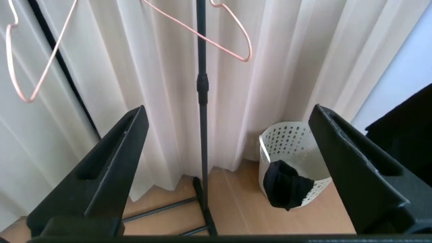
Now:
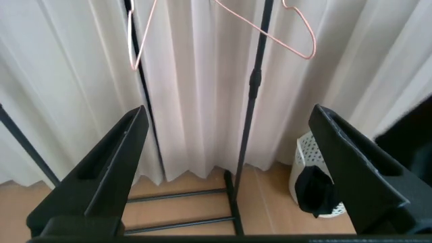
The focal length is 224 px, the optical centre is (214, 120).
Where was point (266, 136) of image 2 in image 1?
[229, 137]
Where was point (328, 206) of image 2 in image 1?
[297, 198]
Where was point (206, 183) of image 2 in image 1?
[175, 195]
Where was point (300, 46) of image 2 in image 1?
[246, 43]
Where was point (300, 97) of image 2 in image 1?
[256, 94]
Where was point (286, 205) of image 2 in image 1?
[259, 204]
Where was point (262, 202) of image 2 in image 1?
[234, 204]
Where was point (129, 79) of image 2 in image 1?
[63, 99]
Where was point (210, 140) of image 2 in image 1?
[172, 150]
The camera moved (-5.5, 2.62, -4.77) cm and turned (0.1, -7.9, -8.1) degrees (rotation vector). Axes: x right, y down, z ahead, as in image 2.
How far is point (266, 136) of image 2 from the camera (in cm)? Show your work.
In image 1: (229, 137)
Lens distortion: small
Without the rotation = (229, 137) rotated by (-0.1, 7.9, 8.1) degrees = (258, 142)
Shift in x = 258 - 266 = -8 px, too small to triangulate
Estimated depth ≈ 115.2 cm
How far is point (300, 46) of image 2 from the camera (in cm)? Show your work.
In image 1: (246, 43)
Lens distortion: small
Without the rotation = (246, 43) rotated by (-0.1, 7.9, 8.1) degrees = (289, 49)
Shift in x = 289 - 300 = -11 px
Pixels from centre = 289 - 214 = 75 px
Depth = (focal length · move right - pixels from centre · move ahead) / shift = (224 · (-5.5) - 75 · (-4.77)) / (-11) = (-1232 - (-357.75)) / (-11) = -874.25 / (-11) = 79.5 cm
